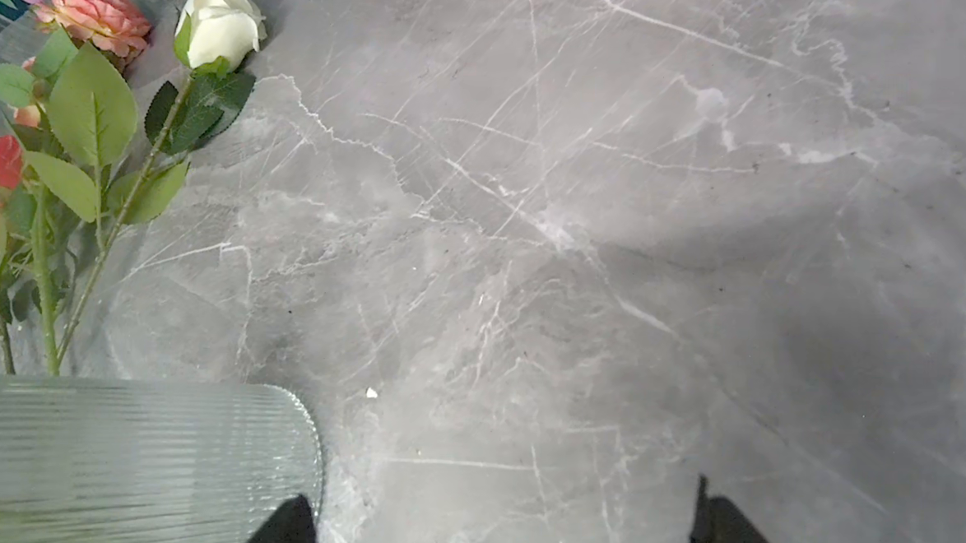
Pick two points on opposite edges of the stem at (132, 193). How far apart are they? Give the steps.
True size ≈ 18.9 cm
Edge pixels: (62, 339), (191, 73)
Size in pixels = √((191 - 62)² + (339 - 73)²) = 296 px
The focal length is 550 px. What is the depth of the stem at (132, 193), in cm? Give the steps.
Distance = focal length × true size / size in pixels = 550 × 18.9 / 296 = 35.1 cm
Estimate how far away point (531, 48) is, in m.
0.256
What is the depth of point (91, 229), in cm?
40.6
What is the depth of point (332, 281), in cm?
27.1
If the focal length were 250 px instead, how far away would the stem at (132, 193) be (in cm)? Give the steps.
Distance = focal length × true size / size in pixels = 250 × 18.9 / 296 = 16.0 cm
